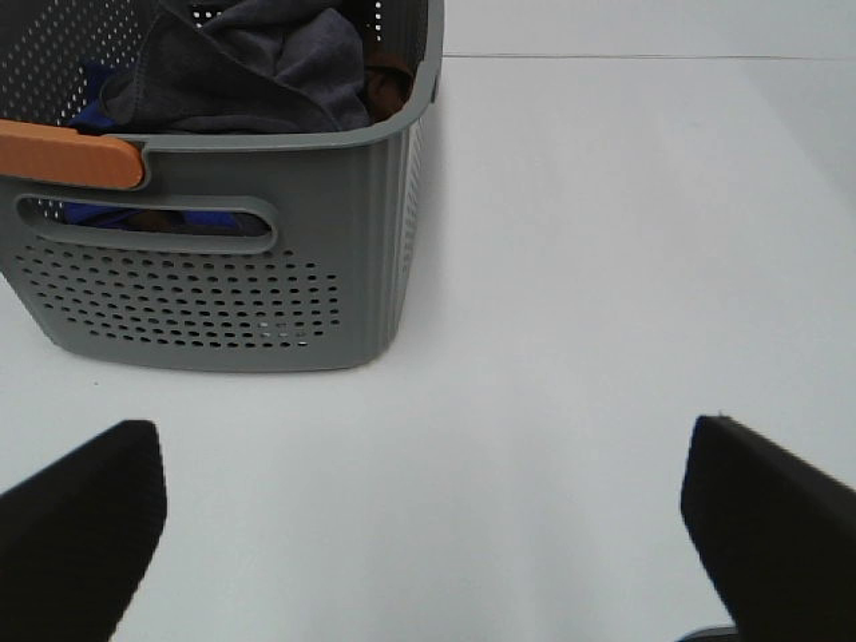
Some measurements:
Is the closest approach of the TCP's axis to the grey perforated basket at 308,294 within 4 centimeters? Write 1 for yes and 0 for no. 0
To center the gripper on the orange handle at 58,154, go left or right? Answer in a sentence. From the hand's current position, the orange handle at 58,154 is to the left.
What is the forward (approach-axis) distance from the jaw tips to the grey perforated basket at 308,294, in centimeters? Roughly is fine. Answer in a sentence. The approach-axis offset between the TCP and the grey perforated basket at 308,294 is 24 centimeters.
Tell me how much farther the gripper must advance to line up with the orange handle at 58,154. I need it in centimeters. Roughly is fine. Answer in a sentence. In the pointing direction, the distance still to close between the jaws and the orange handle at 58,154 is 18 centimeters.
